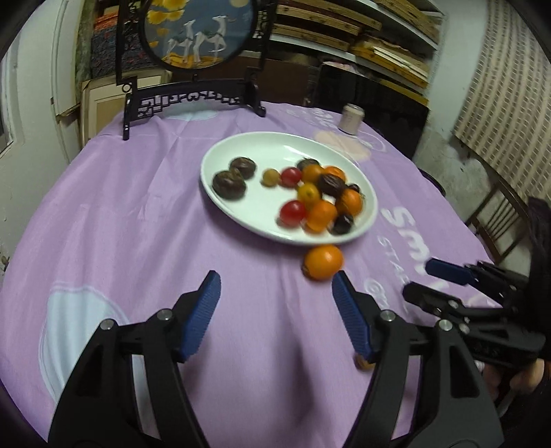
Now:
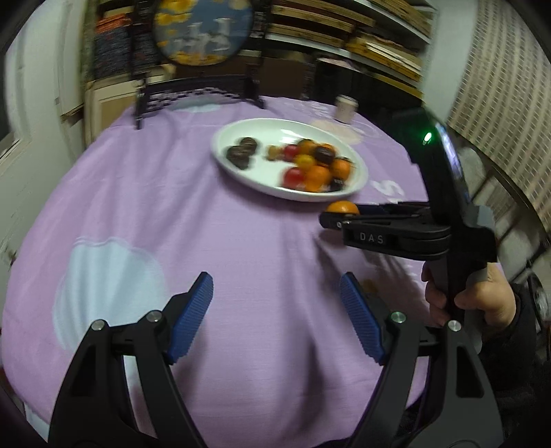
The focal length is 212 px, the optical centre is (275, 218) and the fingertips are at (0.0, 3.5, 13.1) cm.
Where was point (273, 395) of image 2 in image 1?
out of view
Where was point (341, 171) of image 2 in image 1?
[350, 204]
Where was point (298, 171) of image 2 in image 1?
[298, 207]
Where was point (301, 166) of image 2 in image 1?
[302, 200]
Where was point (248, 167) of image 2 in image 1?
[240, 197]
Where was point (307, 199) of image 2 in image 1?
[307, 244]
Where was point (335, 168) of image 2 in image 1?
[343, 201]
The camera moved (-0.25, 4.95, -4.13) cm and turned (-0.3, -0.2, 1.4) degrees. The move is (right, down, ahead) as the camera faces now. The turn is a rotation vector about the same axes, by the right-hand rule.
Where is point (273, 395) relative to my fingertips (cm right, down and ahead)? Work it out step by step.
In image 1: out of view, so can't triangulate
Estimated depth ≈ 11.7 cm
Right of the camera ≈ -0.2 cm
Down from the camera ≈ 13.1 cm
From the fingertips = (right, down, depth) - fingertips = (-0.2, 13.1, 11.7) - (0.0, 3.5, 13.1) = (-0.2, 9.6, -1.4) cm
Between the fingers? no
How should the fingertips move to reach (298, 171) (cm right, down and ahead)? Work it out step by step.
In image 1: (298, 207)
Lens distortion: small
Without the rotation = (298, 207) rotated by (0.3, 0.2, -1.4) degrees = (298, 205)
Parallax in y = 205 - 171 = 34 px
Pixels from centre = 205 - 218 = -13 px
Depth = (focal length · move down - pixels from centre · move ahead) / parallax = (212 · 4.95 - (-13) · (-4.13)) / 34 = (1049.4 - 53.69) / 34 = 995.71 / 34 = 29.3 cm
Right of the camera = (x - centre x) · depth / focal length = (298 - 275) · 29.3 / 212 = 3.2 cm
Down from the camera = (y - centre y) · depth / focal length = (171 - 218) · 29.3 / 212 = -6.5 cm
From the fingertips = (right, down, depth) - fingertips = (3.2, -6.5, 29.3) - (0.0, 3.5, 13.1) = (3.2, -10.0, 16.2) cm
Between the fingers? no
